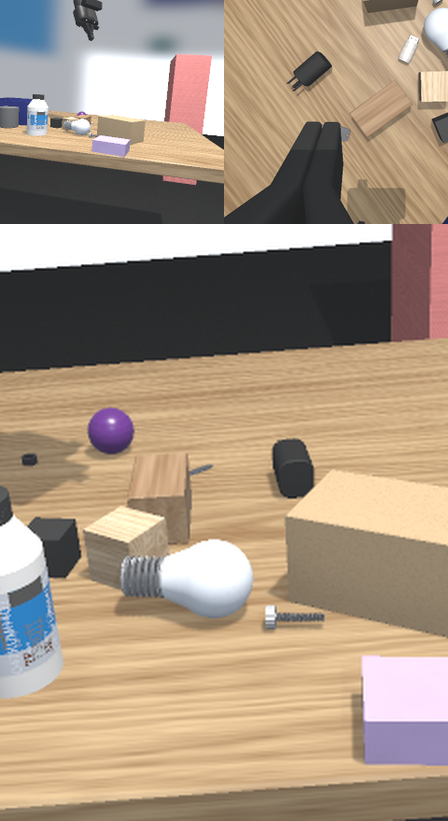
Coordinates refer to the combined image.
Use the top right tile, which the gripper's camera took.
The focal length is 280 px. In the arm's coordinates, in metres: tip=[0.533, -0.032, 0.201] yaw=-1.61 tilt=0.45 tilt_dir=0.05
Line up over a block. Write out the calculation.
Block: pixel (381, 108)
Spot straight below the gripper: (377, 97)
Gap right in the image ≈ 0.006 m
Gap up in the image ≈ -0.015 m
Image right, in the arm's axes = (cos(yaw), sin(yaw)) = (cos(-1.61), sin(-1.61)) = (-0.039, -0.999)
Image up, in the arm's axes = (-sin(yaw), cos(yaw)) = (0.999, -0.039)
Move = gap right · image right + gap up · image up = 0.006 · (-0.039, -0.999) + (-0.015) · (0.999, -0.039) = (-0.015, -0.005) m
Target = tip + move = (0.533, -0.032) + (-0.015, -0.005) = (0.518, -0.037) m
Distance to move = √((-0.015)² + (-0.005)²) = 0.016 m
Lined up to begin with (within 0.02 m)? 0.016 < 0.02, so yes
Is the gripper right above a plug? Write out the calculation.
Plug: pixel (408, 49)
Spot straight below the gripper: (377, 97)
Gap right in the image ≈ 0.041 m
Gap up in the image ≈ 0.064 m
Image right, in the arm's axes = (cos(yaw), sin(yaw)) = (cos(-1.61), sin(-1.61)) = (-0.039, -0.999)
Image up, in the arm's axes = (-sin(yaw), cos(yaw)) = (0.999, -0.039)
Move = gap right · image right + gap up · image up = 0.041 · (-0.039, -0.999) + 0.064 · (0.999, -0.039) = (0.062, -0.043) m
Target = tip + move = (0.533, -0.032) + (0.062, -0.043) = (0.595, -0.075) m
Distance to move = √(0.062² + (-0.043)²) = 0.075 m
Lined up (within 0.02 m)? 0.075 ≥ 0.02, so no
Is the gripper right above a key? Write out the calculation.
Key: pixel (344, 133)
Spot straight below the gripper: (377, 97)
Gap right in the image ≈ -0.049 m
Gap up in the image ≈ -0.054 m
Image right, in the arm's axes = (cos(yaw), sin(yaw)) = (cos(-1.61), sin(-1.61)) = (-0.039, -0.999)
Image up, in the arm's axes = (-sin(yaw), cos(yaw)) = (0.999, -0.039)
Move = gap right · image right + gap up · image up = -0.049 · (-0.039, -0.999) + (-0.054) · (0.999, -0.039) = (-0.052, 0.051) m
Target = tip + move = (0.533, -0.032) + (-0.052, 0.051) = (0.481, 0.019) m
Distance to move = √((-0.052)² + 0.051²) = 0.073 m
Lined up (within 0.02 m)? 0.073 ≥ 0.02, so no
